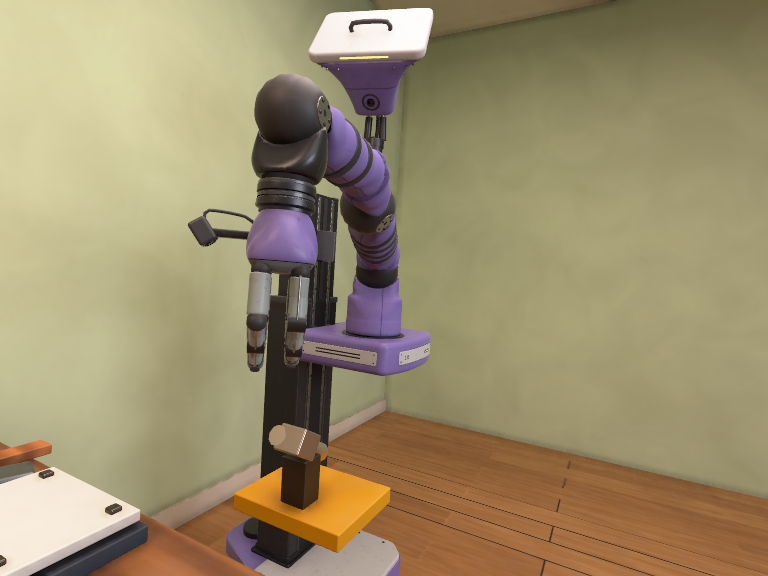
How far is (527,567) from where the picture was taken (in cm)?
160.3

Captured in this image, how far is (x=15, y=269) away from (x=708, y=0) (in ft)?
10.918

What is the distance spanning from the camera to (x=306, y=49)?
7.220ft

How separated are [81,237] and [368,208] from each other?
111.7cm

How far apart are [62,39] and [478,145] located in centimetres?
229.5

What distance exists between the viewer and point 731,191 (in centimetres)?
230.1

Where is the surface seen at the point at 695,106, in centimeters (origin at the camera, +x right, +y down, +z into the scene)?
(169.0, -98.5, 236.9)

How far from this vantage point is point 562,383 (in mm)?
2697

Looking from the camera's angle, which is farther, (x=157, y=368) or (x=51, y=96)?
(x=157, y=368)

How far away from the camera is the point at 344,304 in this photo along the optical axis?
2.695 meters

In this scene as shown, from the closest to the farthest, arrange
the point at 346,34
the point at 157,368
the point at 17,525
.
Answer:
1. the point at 17,525
2. the point at 346,34
3. the point at 157,368

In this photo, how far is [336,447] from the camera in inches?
100.54

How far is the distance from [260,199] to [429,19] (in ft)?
3.339

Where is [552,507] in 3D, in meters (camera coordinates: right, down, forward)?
(0.785, 1.023, 2.034)

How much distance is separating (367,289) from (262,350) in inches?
26.91

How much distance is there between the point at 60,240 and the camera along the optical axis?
1.293 metres

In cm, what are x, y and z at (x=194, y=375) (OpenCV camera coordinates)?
(-76.0, 35.1, 175.1)

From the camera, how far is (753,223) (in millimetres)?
2260

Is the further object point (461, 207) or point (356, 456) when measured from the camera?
point (461, 207)

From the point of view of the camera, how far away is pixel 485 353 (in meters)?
2.918

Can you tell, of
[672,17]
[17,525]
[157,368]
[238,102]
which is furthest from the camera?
[672,17]

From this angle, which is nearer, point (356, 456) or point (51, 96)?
point (51, 96)

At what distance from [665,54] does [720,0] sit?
0.332 metres
